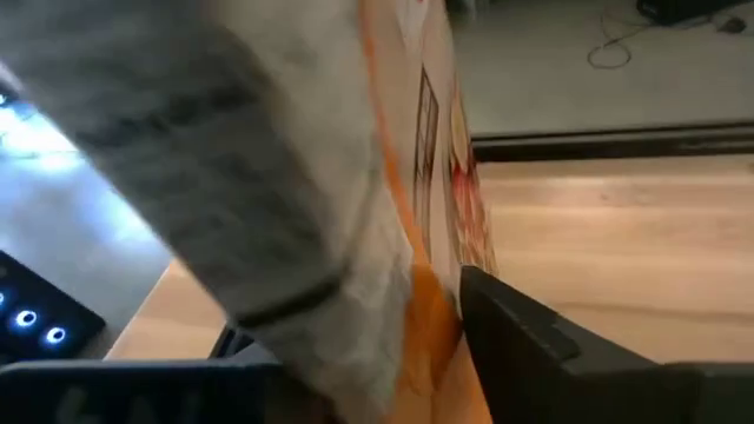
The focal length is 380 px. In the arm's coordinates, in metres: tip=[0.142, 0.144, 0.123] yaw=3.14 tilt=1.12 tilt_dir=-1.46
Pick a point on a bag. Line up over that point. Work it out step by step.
Bag: pixel (412, 212)
Where the gripper would land: (415, 282)
Gap right in the image ≈ 0.005 m
Gap up in the image ≈ -0.008 m (measured in the arm's xy plane; from this camera angle, the point appears above the landing spot)
Image right, in the arm's axes = (cos(yaw), sin(yaw)) = (cos(3.14), sin(3.14)) = (-1.000, 0.002)
Image up, in the arm's axes = (-sin(yaw), cos(yaw)) = (-0.002, -1.000)
Move = gap right × image right + gap up × image up = 0.005 × (-1.000, 0.002) + (-0.008) × (-0.002, -1.000) = (-0.005, 0.008) m
Goal = tip + move = (0.142, 0.144) + (-0.005, 0.008) = (0.137, 0.152) m
Distance to move = √((-0.005)² + 0.008²) = 0.009 m
Lined up before the move (within 0.02 m)? 0.009 < 0.02, so yes
